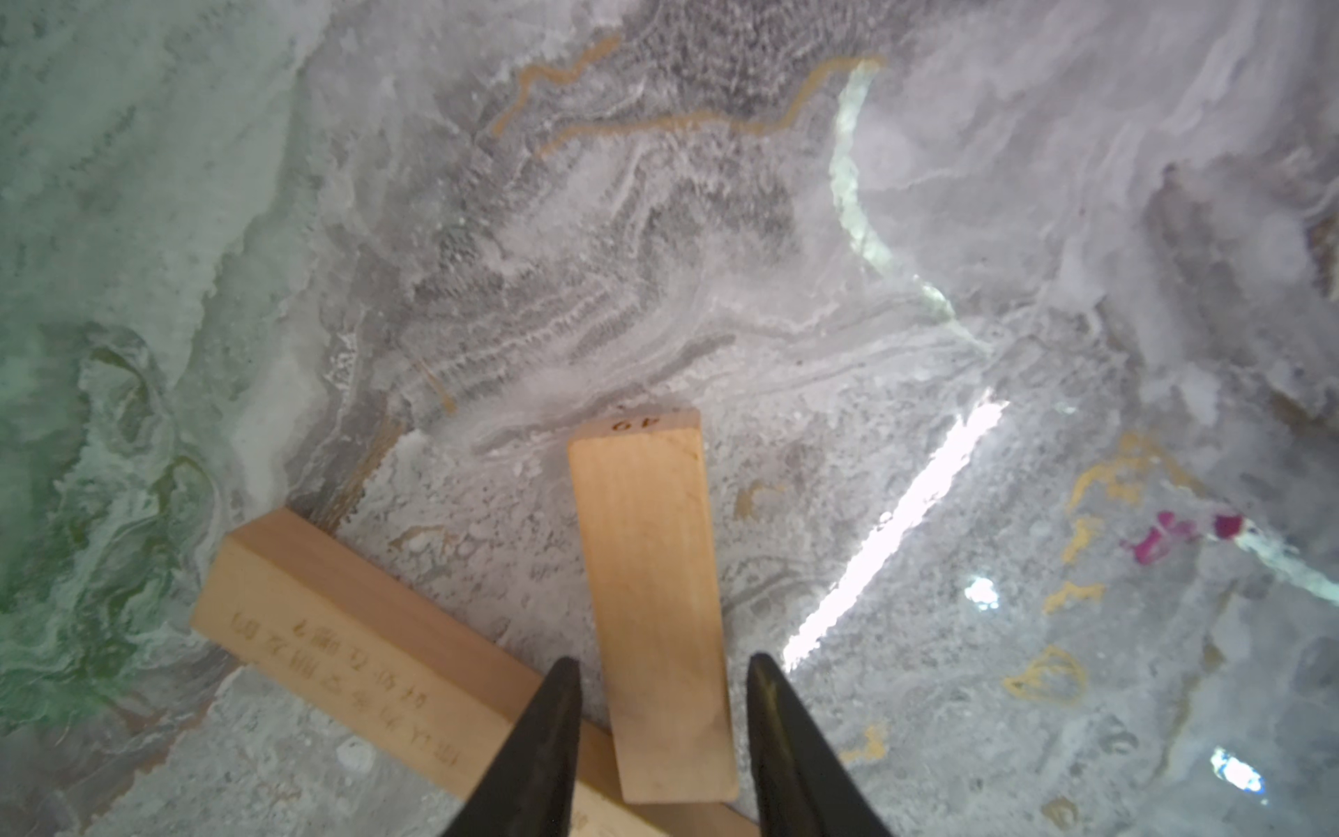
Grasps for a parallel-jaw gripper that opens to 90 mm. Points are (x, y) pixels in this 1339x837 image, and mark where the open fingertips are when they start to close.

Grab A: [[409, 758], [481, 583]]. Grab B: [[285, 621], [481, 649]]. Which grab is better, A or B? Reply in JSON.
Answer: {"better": "A", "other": "too_narrow"}

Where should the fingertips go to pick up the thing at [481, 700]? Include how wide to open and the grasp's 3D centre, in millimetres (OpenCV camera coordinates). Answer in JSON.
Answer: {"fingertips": [[208, 534], [564, 708]], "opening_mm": 90, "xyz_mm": [-64, 45, 108]}

